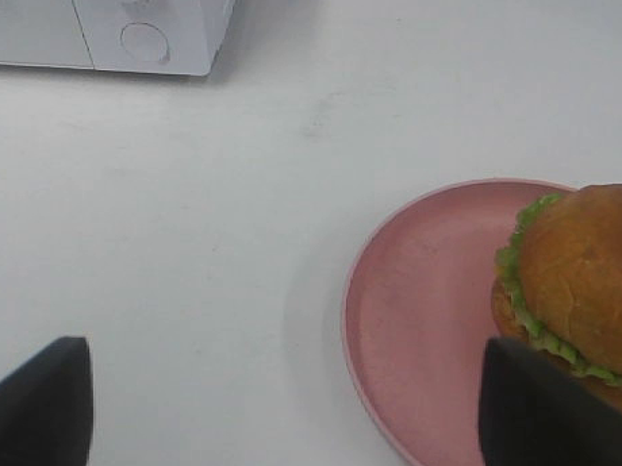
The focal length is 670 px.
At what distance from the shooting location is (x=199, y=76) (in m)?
0.541

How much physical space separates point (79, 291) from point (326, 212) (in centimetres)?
16.7

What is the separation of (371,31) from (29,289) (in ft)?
1.135

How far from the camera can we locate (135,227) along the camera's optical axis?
448 millimetres

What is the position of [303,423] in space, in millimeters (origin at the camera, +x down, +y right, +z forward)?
(102, -4, 368)

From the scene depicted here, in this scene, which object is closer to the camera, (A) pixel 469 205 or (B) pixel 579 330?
(B) pixel 579 330

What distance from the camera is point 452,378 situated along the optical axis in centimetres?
37.6

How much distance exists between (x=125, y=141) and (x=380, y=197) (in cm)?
19.5

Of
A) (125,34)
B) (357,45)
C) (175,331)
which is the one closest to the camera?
(175,331)

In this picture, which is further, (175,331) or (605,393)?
(175,331)

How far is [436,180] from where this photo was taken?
0.473 meters

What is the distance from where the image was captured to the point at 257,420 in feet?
1.211

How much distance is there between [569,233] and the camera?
1.090 ft

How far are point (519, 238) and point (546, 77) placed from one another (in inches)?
8.93

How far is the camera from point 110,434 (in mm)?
366

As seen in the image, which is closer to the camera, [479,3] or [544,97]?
[544,97]

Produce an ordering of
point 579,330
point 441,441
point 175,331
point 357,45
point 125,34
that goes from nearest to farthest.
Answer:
point 579,330, point 441,441, point 175,331, point 125,34, point 357,45

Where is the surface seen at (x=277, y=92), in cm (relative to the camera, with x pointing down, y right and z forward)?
(-11.1, -2.6, 52.9)

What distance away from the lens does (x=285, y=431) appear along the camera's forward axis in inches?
14.38

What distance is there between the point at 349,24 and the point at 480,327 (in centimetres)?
30.7

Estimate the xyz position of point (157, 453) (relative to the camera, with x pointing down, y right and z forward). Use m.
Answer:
(0.116, -0.081, 0.359)

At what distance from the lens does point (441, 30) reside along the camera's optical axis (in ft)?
1.892

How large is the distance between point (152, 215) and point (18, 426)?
14.78 inches
